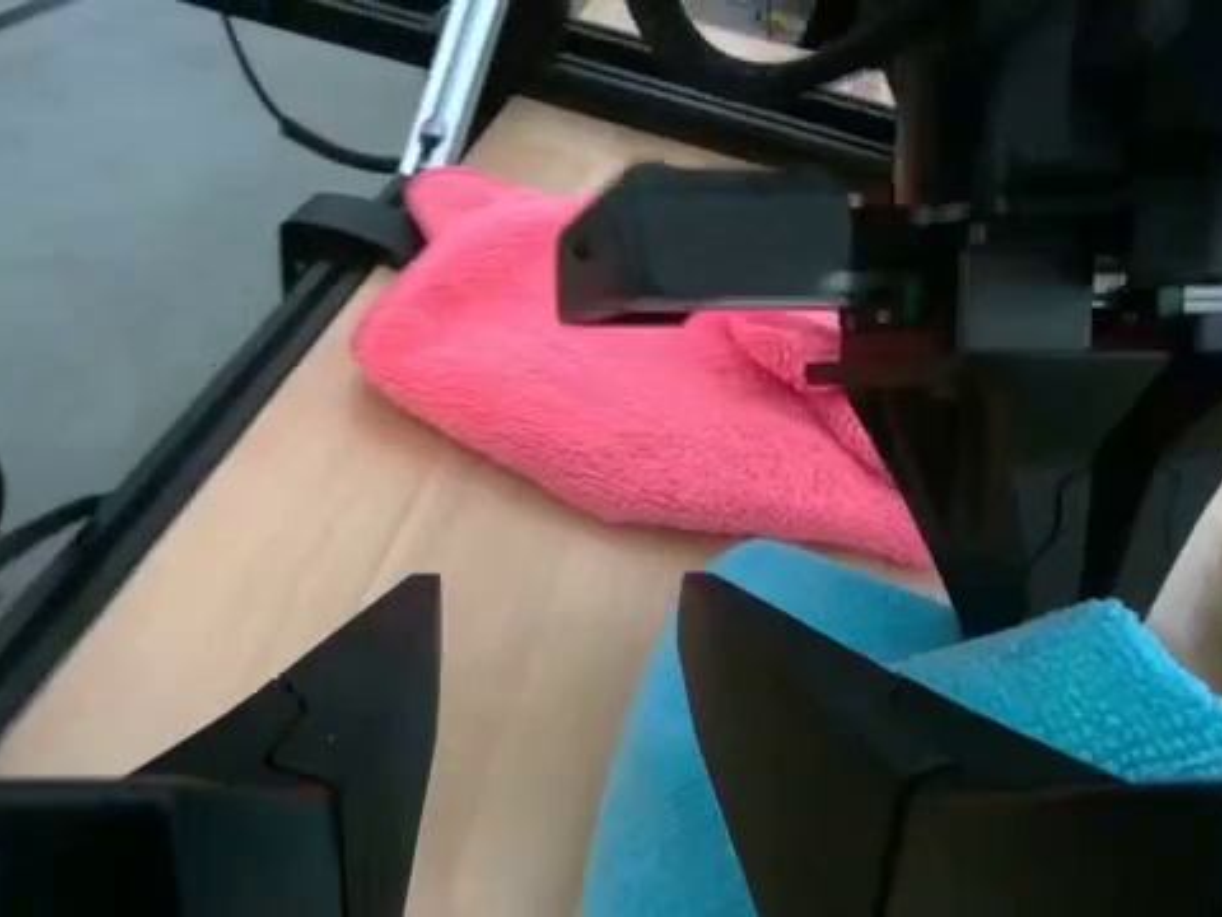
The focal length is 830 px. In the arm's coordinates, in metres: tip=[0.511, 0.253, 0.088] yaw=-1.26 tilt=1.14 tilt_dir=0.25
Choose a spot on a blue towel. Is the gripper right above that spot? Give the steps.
Blue towel: at (1108, 683)
Where the gripper would land: (484, 861)
Offset right in the image ≈ 0.071 m
Offset up in the image ≈ -0.007 m (measured in the arm's xy plane; from this camera angle, the point appears above the landing spot)
Image right, in the arm's axes = (cos(yaw), sin(yaw)) = (cos(-1.26), sin(-1.26)) = (0.306, -0.952)
Image up, in the arm's axes = (-sin(yaw), cos(yaw)) = (0.952, 0.306)
Move = offset right × image right + offset up × image up = 0.071 × (0.306, -0.952) + (-0.007) × (0.952, 0.306) = (0.015, -0.070) m
Goal = tip + move = (0.511, 0.253) + (0.015, -0.070) = (0.526, 0.183) m
Length of the move = √(0.015² + (-0.070)²) = 0.072 m
Lined up (within 0.02 m)? 0.072 ≥ 0.02, so no
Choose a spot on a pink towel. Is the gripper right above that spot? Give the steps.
Pink towel: at (668, 424)
Where the gripper would land: (484, 861)
Offset right in the image ≈ 0.053 m
Offset up in the image ≈ 0.125 m
Image right, in the arm's axes = (cos(yaw), sin(yaw)) = (cos(-1.26), sin(-1.26)) = (0.306, -0.952)
Image up, in the arm's axes = (-sin(yaw), cos(yaw)) = (0.952, 0.306)
Move = offset right × image right + offset up × image up = 0.053 × (0.306, -0.952) + 0.125 × (0.952, 0.306) = (0.135, -0.012) m
Goal = tip + move = (0.511, 0.253) + (0.135, -0.012) = (0.646, 0.241) m
Length of the move = √(0.135² + (-0.012)²) = 0.136 m
Lined up (within 0.02 m)? 0.136 ≥ 0.02, so no
